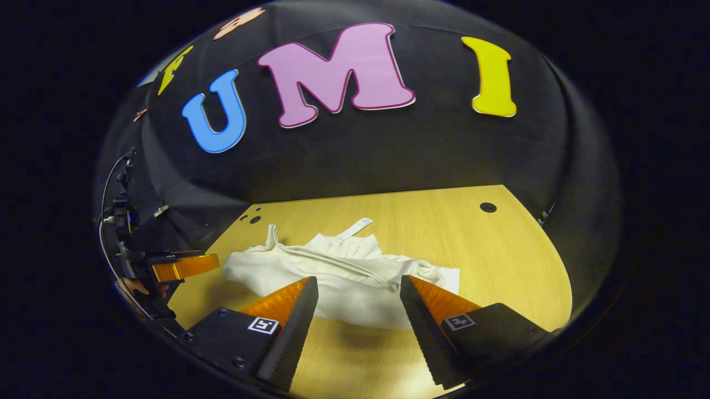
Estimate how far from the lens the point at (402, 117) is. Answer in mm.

around 393 millimetres

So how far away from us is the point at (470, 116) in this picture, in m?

around 0.355 metres

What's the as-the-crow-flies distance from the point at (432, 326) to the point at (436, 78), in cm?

around 50.0 centimetres

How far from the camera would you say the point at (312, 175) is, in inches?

around 22.6 inches

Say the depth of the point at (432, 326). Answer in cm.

around 6.8 centimetres

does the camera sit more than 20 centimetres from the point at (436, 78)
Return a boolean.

true

